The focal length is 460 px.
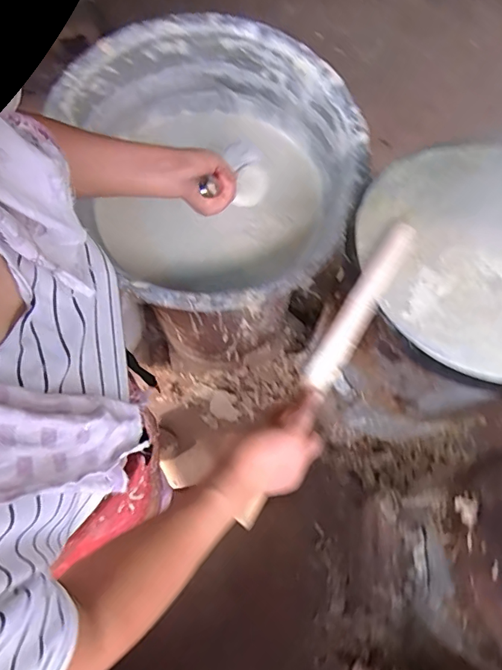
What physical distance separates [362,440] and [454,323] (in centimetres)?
72.7

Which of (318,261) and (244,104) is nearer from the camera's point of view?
(318,261)

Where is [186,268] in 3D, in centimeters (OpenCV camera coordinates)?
(-12.1, -12.5, 85.9)

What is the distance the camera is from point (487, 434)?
4.471ft

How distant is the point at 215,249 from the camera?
863mm

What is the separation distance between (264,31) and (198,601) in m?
1.395

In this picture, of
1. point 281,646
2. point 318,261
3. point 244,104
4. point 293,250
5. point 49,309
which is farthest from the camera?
point 281,646

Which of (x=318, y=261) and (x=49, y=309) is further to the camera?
(x=318, y=261)

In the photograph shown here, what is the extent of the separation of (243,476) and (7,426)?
0.274 m

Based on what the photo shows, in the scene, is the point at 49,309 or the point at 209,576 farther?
the point at 209,576

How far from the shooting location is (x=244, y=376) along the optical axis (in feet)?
4.523

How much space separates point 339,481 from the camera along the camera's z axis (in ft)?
4.126

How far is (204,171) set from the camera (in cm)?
52.1

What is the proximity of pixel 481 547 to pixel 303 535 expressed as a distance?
0.735 meters

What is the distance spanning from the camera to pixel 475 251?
608 millimetres

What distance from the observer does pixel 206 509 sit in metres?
0.420

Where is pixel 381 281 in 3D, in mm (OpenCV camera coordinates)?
(170, -70, 594)

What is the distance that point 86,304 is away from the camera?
0.335 m

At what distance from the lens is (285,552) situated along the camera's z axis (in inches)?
49.84

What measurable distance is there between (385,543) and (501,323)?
573 millimetres

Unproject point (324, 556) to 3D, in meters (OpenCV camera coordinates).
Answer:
(0.197, 0.595, 1.227)

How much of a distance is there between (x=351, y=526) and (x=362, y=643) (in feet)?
0.847

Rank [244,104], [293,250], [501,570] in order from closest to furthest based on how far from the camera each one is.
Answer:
1. [501,570]
2. [293,250]
3. [244,104]
